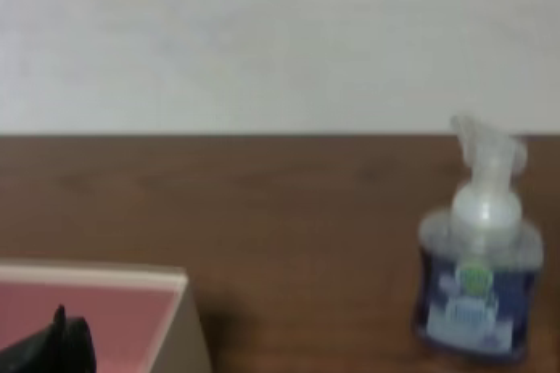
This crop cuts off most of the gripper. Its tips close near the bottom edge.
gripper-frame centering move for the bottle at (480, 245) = right: 0.077 meters / down: 0.099 meters
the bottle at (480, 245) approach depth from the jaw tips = 0.194 meters
